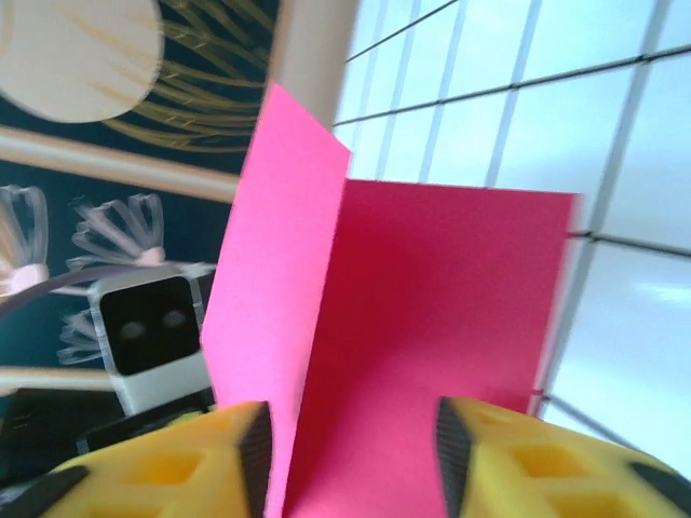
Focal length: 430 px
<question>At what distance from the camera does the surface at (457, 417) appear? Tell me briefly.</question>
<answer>3.2 in or so.</answer>
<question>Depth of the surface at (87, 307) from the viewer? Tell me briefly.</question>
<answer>25.1 in or so.</answer>
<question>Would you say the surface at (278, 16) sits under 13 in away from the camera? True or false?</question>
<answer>False.</answer>
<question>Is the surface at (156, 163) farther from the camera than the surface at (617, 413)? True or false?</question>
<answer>True.</answer>
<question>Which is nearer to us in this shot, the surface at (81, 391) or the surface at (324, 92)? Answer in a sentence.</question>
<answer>It looks like the surface at (81, 391) is nearer.</answer>
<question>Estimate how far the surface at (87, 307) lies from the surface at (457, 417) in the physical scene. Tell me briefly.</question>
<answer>27.2 in or so.</answer>
